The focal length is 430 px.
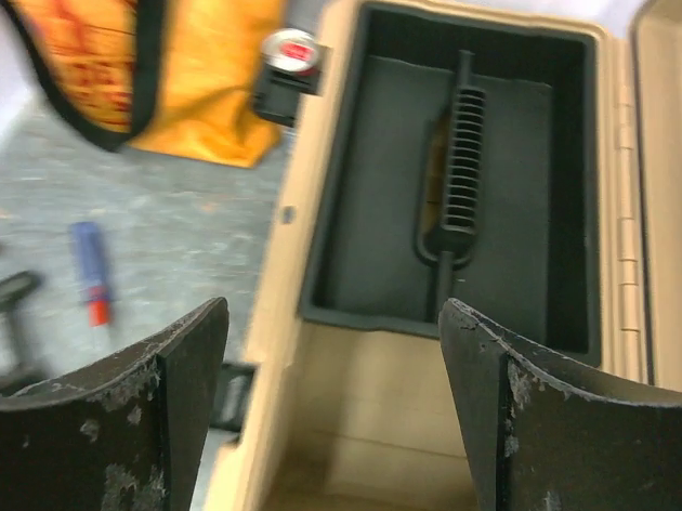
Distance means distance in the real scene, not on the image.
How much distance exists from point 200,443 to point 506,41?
393 millimetres

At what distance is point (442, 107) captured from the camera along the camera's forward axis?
1.267 feet

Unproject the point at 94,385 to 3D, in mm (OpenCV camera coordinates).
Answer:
(-46, 24, 77)

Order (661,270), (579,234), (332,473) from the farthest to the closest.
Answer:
(332,473) > (579,234) > (661,270)

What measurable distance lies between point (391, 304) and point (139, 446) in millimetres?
260

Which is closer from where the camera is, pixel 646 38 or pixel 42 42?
pixel 646 38

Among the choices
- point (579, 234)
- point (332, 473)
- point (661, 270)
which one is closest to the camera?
point (661, 270)

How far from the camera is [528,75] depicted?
1.294 feet

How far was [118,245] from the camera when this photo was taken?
1.542 feet

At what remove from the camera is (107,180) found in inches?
19.47

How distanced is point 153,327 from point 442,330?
14.98 inches

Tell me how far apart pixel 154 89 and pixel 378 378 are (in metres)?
0.363

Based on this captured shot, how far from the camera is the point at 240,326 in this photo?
1.466ft

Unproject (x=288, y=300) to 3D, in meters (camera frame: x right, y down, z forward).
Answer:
(-0.035, 0.030, 0.281)

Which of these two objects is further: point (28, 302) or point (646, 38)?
point (28, 302)

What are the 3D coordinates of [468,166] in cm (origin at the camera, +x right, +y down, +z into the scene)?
(9.5, -6.7, 31.8)

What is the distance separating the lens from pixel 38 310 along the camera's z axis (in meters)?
0.445

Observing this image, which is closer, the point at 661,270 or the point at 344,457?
the point at 661,270

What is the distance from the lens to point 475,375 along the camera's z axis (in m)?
0.112

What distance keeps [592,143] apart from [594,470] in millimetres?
332

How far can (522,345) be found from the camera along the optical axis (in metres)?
0.101

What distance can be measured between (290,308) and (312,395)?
183 mm

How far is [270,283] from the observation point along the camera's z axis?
11.23 inches
